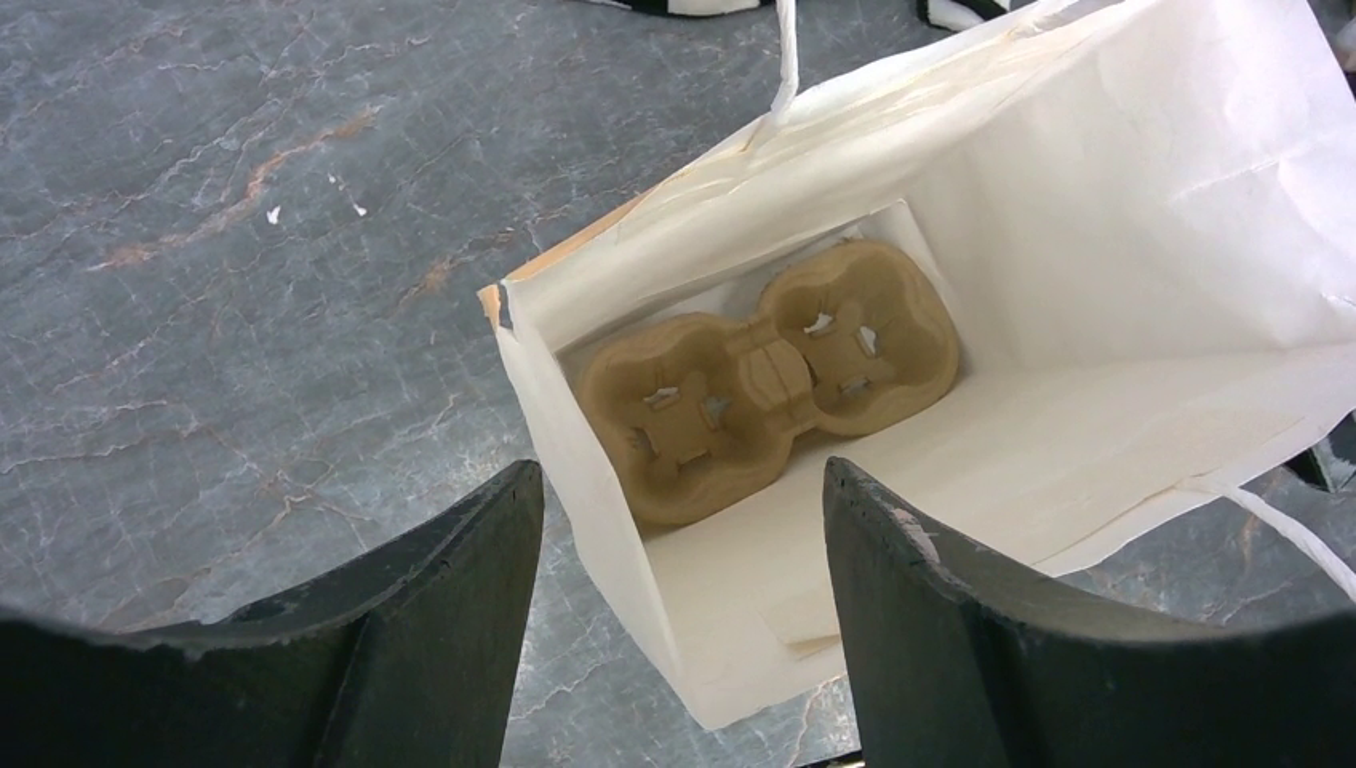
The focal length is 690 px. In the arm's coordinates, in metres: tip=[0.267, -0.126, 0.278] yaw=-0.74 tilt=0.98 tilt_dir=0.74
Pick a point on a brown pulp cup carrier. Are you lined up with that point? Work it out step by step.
Brown pulp cup carrier: pixel (704, 391)
Where the gripper would land if lowered vertically: (625, 457)
Error right in the image ≈ 0.035 m
Error up in the image ≈ 0.033 m
Image right, in the arm's axes = (cos(yaw), sin(yaw)) = (cos(-0.74), sin(-0.74)) = (0.738, -0.674)
Image up, in the arm's axes = (-sin(yaw), cos(yaw)) = (0.674, 0.738)
Move = error right * image right + error up * image up = 0.035 * (0.738, -0.674) + 0.033 * (0.674, 0.738) = (0.048, 0.001) m
New position = tip + move = (0.267, -0.126) + (0.048, 0.001) = (0.315, -0.125) m
Distance to move = sqrt(0.048^2 + 0.001^2) = 0.048 m
Lined up (within 0.02 m)? 0.048 >= 0.02, so no
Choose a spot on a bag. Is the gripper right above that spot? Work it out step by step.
Bag: pixel (1094, 156)
Where the gripper would land if lowered vertically: (625, 457)
Error right in the image ≈ 0.163 m
Error up in the image ≈ 0.111 m
Image right, in the arm's axes = (cos(yaw), sin(yaw)) = (cos(-0.74), sin(-0.74)) = (0.738, -0.674)
Image up, in the arm's axes = (-sin(yaw), cos(yaw)) = (0.674, 0.738)
Move = error right * image right + error up * image up = 0.163 * (0.738, -0.674) + 0.111 * (0.674, 0.738) = (0.195, -0.028) m
New position = tip + move = (0.267, -0.126) + (0.195, -0.028) = (0.462, -0.154) m
Distance to move = sqrt(0.195^2 + (-0.028)^2) = 0.197 m
Lined up (within 0.02 m)? 0.197 >= 0.02, so no
